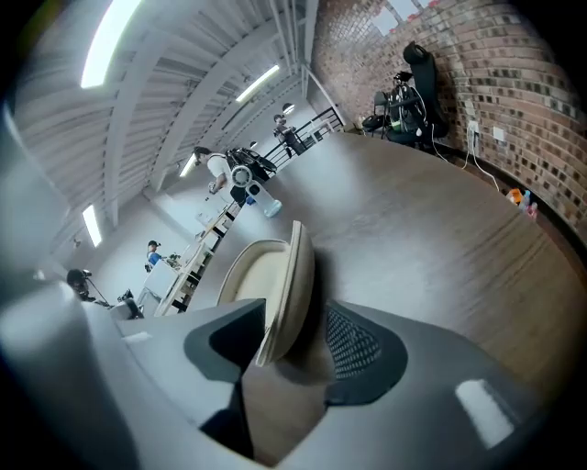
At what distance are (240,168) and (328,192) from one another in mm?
249

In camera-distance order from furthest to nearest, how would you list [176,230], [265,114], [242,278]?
1. [265,114]
2. [176,230]
3. [242,278]

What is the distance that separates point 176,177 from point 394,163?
5.849 m

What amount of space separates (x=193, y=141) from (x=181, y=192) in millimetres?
1700

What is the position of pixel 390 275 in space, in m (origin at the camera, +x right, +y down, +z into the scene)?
(0.094, 0.042, 0.120)

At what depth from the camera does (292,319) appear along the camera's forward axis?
0.107m

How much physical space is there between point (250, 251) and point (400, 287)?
0.729 feet

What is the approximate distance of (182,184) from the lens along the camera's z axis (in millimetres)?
3886

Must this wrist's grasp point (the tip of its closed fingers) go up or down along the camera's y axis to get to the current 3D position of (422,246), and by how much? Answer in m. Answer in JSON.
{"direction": "up", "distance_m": 0.040}

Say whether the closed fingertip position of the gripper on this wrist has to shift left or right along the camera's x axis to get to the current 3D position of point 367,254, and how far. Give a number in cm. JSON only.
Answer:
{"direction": "right", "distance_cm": 9.1}

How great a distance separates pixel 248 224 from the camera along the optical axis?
1.760 ft

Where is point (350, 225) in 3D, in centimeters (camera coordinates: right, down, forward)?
(8.2, -1.3, 19.9)

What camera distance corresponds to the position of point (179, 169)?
3677mm

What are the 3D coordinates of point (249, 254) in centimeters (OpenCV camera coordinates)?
(-8.3, 3.7, 23.7)

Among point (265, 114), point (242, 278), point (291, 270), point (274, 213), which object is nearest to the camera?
point (291, 270)

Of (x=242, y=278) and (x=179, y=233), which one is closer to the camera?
(x=242, y=278)

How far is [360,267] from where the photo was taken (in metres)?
0.147

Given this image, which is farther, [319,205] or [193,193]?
[193,193]

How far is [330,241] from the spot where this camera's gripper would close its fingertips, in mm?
121

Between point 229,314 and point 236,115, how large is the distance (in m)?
5.699

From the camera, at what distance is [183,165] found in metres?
3.630

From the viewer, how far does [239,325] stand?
0.061m

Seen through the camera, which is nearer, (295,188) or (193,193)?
(295,188)

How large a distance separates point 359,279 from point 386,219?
0.088 m

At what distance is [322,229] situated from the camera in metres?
0.235

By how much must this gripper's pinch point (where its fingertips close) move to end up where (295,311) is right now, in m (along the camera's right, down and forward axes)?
(0.007, 0.018, 0.010)

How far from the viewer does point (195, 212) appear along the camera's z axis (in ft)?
13.290
